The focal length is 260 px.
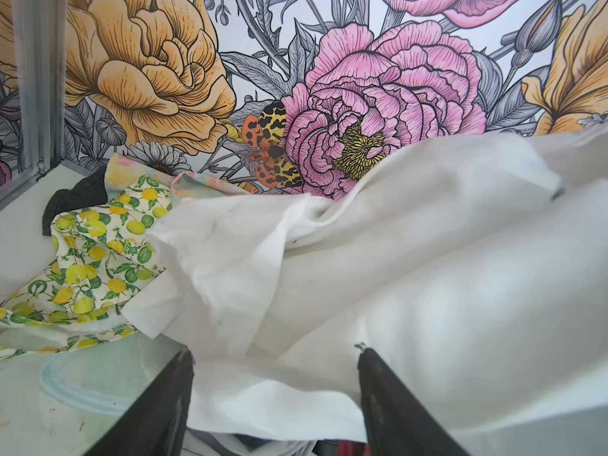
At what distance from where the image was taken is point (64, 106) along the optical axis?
388 mm

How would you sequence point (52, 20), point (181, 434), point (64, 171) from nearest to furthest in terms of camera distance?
point (181, 434)
point (52, 20)
point (64, 171)

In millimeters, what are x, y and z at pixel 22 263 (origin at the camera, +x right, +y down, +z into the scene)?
(-382, 46, 309)

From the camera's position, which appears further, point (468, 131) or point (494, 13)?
point (468, 131)

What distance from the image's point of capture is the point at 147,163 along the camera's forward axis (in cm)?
46.1

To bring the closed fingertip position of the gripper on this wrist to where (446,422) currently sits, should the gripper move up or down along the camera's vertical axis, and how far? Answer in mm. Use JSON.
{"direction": "down", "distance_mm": 43}

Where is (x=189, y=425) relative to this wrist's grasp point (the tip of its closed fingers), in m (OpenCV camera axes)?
(-0.054, 0.056, 0.046)

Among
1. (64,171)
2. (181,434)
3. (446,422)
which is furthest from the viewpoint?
(64,171)

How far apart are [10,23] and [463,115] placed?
2.077ft

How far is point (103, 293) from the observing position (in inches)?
12.35

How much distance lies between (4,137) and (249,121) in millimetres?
375

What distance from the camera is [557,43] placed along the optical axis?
36.4 cm

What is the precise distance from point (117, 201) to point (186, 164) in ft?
0.483

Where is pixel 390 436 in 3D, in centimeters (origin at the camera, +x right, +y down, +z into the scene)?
(2.4, 5.4, 7.6)

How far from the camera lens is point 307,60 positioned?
0.364 metres

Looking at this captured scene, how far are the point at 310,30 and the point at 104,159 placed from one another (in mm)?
428

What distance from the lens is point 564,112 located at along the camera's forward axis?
42.3 centimetres

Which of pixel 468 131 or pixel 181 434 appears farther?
pixel 468 131

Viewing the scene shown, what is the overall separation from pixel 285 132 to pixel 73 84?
0.349 m

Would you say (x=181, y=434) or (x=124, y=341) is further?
(x=124, y=341)

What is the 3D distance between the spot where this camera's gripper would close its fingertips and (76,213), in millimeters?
361

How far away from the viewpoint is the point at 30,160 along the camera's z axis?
0.404 meters

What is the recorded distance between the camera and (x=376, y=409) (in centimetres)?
8.4

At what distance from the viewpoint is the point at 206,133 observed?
42.7 centimetres

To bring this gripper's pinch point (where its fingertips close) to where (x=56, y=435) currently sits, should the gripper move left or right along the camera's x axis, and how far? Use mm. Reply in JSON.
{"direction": "left", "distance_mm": 255}

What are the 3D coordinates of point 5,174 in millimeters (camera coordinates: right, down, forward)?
(-497, -82, 371)

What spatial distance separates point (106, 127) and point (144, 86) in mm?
113
